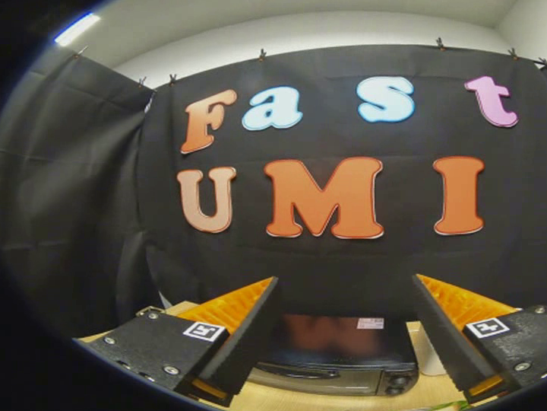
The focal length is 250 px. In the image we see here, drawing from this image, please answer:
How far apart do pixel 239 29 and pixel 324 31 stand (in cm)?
68.9

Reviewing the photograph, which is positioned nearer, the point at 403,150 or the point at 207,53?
the point at 403,150

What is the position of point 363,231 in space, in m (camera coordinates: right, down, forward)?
(0.235, 0.082, 0.626)

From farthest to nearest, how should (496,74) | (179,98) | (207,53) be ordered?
(207,53), (179,98), (496,74)

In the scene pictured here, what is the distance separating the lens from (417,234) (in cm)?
57.8

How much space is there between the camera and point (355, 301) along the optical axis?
637mm

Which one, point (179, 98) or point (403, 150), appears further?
point (179, 98)

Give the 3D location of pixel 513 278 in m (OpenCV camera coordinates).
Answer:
(0.698, 0.282, 0.463)

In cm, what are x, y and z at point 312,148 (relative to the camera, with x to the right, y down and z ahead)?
(10.5, -18.5, 67.9)

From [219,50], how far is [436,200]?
1856mm

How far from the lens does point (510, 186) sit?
0.480 metres

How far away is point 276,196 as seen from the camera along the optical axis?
28.13 inches

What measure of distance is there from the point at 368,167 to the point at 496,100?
53.7cm

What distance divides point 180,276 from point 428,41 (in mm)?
2175

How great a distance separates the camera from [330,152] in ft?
2.171

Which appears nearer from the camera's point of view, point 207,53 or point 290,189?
point 290,189

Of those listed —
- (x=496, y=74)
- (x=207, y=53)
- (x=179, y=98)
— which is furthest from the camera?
(x=207, y=53)

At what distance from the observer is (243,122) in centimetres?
76.0

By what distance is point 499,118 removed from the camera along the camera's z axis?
0.492 metres

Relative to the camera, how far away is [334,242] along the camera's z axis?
65.7 centimetres

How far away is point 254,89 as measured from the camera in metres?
0.756

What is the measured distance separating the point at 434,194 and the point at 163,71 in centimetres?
212.2

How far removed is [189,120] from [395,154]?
724mm
